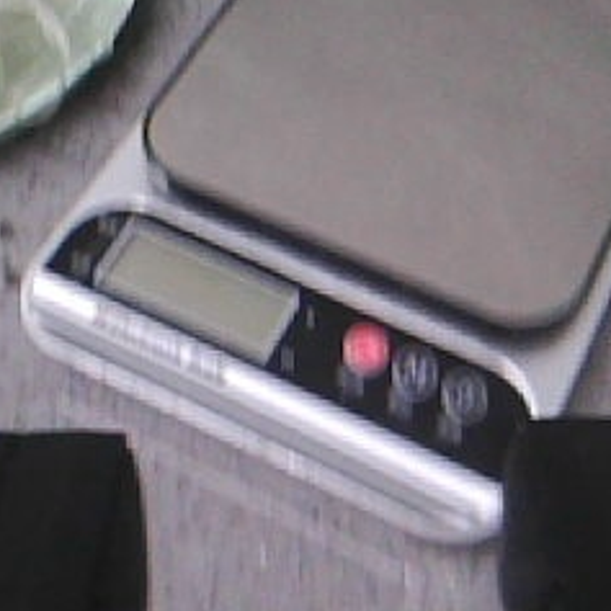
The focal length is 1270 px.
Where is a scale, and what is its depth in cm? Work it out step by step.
Position in the image: (349, 246)
Edges: (174, 79), (610, 292)
Apparent span = √((610 − 174)² + (292 − 79)²) = 485 px
Actual span ≈ 14.0 cm
Depth = focal length × actual span / apparent span = 1270 × 14.0 / 485 = 36.7 cm
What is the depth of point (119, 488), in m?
0.11
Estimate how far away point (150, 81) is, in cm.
41.9
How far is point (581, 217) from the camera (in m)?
0.35
